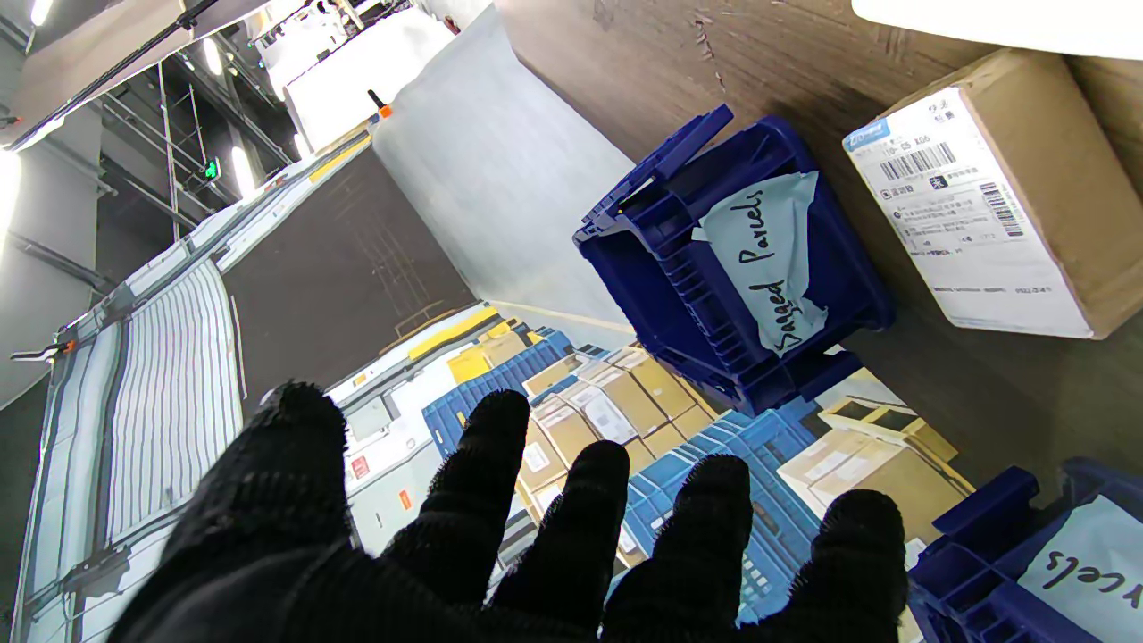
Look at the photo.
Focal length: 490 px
how long is the white label at (922, 157) actually, not in the image
Report lengths in mm. -> 124 millimeters.
How far back from the lens is the white label at (922, 157), in mm? -> 232 millimeters.
